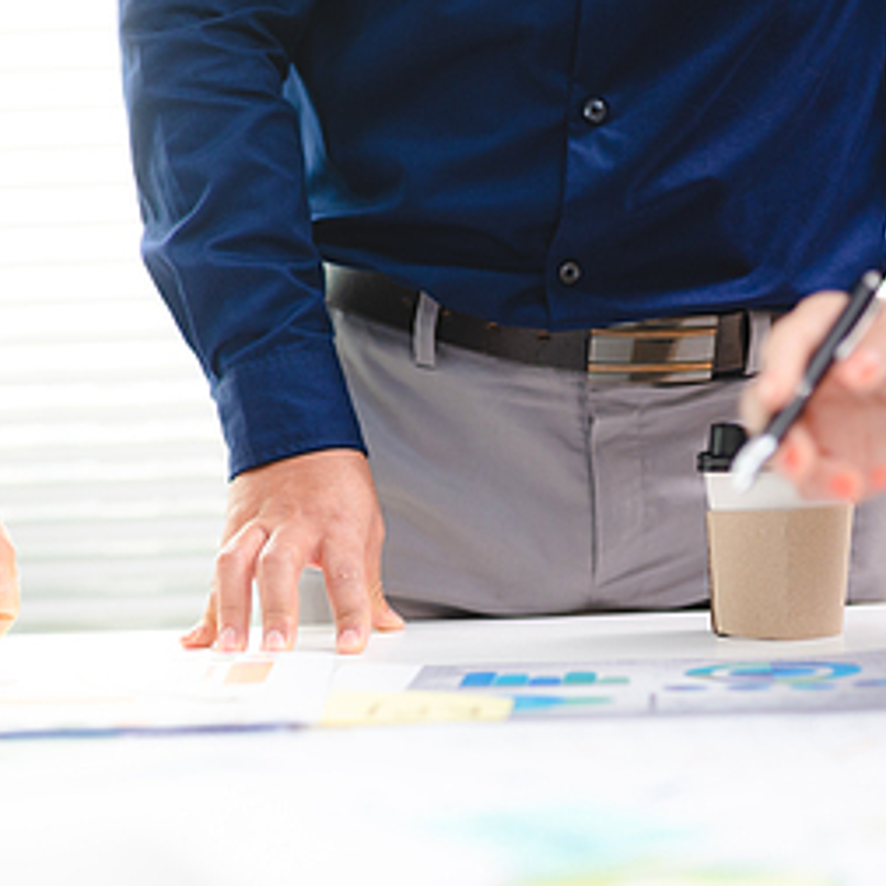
> What is the depth value of the gray trousers seen at column 555, row 488? In metres, please. Roughly is fine.
From the viewpoint of this photo, the gray trousers seen at column 555, row 488 is 1.4 m away.
> Could you estimate how far the yellow sticky note seen at column 414, row 709 is from the camera? In metres, please. Roughly is fine.
The yellow sticky note seen at column 414, row 709 sits 0.9 m from the camera.
> Tell me the distance between the black pen seen at column 810, row 379 and the gray trousers seen at column 555, row 488. In metres, please. Roughly is fine.
In the real scene, the black pen seen at column 810, row 379 and the gray trousers seen at column 555, row 488 are separated by 0.6 m, point to point.
> Find the distance between the graph printout seen at column 702, row 684 and the spot at column 513, row 229. In metres, please. Roughly is fine.
Measured point to point, the graph printout seen at column 702, row 684 and the spot at column 513, row 229 are 0.5 m apart.
> Guess how far the black pen seen at column 810, row 379 is from the lens. In metres, please. Roughly is fine.
From the viewpoint of this photo, the black pen seen at column 810, row 379 is 0.8 m away.
> the graph printout seen at column 702, row 684 vs the spot at column 513, row 229, which is further away
Of the graph printout seen at column 702, row 684 and the spot at column 513, row 229, the more remote from the camera is the spot at column 513, row 229.
